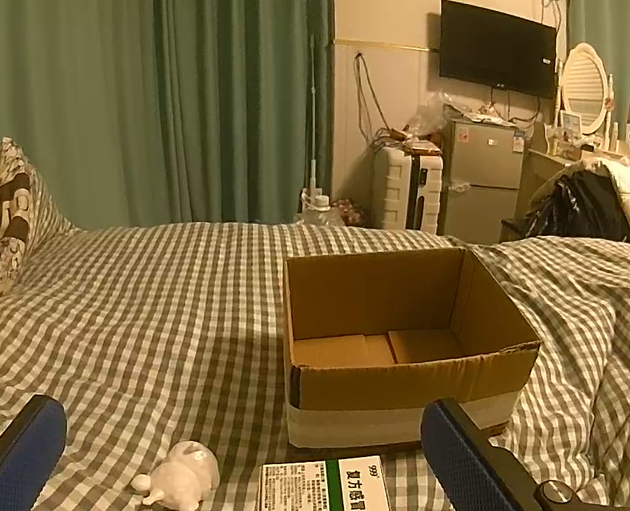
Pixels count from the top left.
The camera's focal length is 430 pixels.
Prompt: what is distance of point 80,117 to the camera
(a) 2.0 m (b) 1.3 m (c) 5.3 m (d) 3.3 m
Response: (b) 1.3 m

Prompt: what is distance of point 297,311 to the camera
(a) 0.5 m (b) 2.1 m (c) 1.0 m (d) 4.4 m
Response: (a) 0.5 m

Prompt: what is distance of point 586,256 to the camera
(a) 0.4 m (b) 0.7 m (c) 0.2 m (d) 0.1 m
Response: (b) 0.7 m

Prompt: what is distance of point 326,22 to the camera
(a) 0.6 m (b) 1.1 m (c) 2.0 m (d) 3.8 m
Response: (c) 2.0 m

Prompt: what is distance of point 406,321 to the camera
(a) 0.9 m (b) 0.5 m
Response: (b) 0.5 m

Prompt: what is distance of point 487,140 to the camera
(a) 3.4 m (b) 1.9 m (c) 1.1 m (d) 5.9 m
Response: (b) 1.9 m

Prompt: Next, the distance between point 192,117 and point 326,22.
(a) 1.4 m (b) 3.0 m (c) 2.0 m (d) 0.9 m
Response: (d) 0.9 m

Prompt: Estimate the real-world distance between point 406,321 and point 487,140.
(a) 0.2 m (b) 1.7 m (c) 0.4 m (d) 0.8 m
Response: (b) 1.7 m

